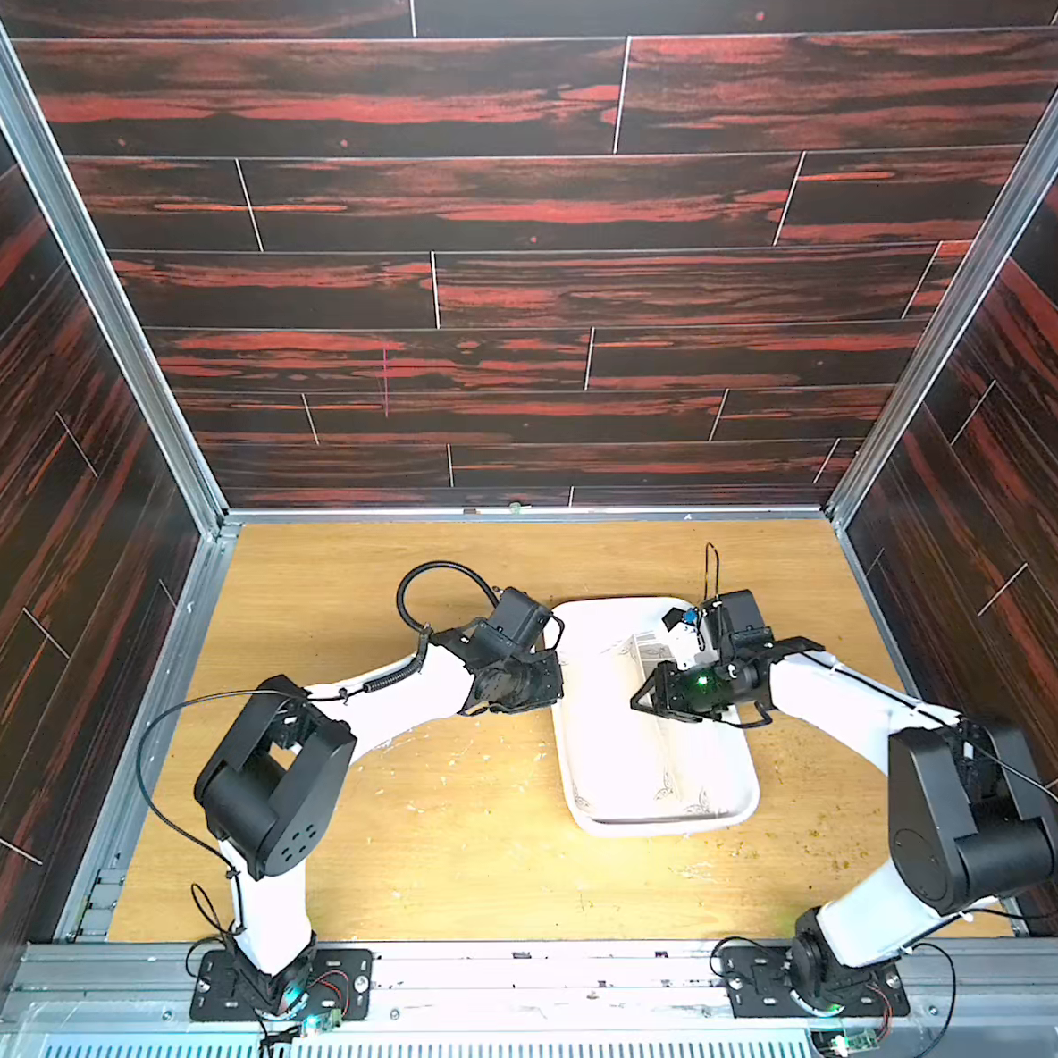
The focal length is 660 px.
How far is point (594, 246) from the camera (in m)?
0.858
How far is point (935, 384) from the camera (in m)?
1.005
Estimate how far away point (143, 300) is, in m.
0.927
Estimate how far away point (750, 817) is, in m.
0.805
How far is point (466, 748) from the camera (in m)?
0.938
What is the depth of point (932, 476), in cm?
100.7
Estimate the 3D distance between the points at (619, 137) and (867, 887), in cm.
83.2
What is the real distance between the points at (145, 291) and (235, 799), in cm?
76.4
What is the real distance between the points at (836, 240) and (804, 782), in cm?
73.0
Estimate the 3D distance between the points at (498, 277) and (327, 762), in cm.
69.5
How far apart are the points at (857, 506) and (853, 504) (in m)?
0.007
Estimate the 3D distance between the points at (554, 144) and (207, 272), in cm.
48.8
